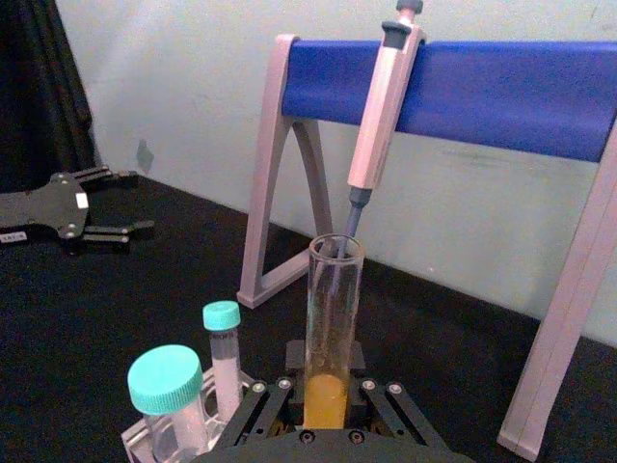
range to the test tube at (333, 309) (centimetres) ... 11.9
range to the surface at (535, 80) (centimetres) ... 23.7
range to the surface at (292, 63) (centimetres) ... 35.2
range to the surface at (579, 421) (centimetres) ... 29.7
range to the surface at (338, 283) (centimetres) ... 11.5
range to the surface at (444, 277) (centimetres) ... 46.2
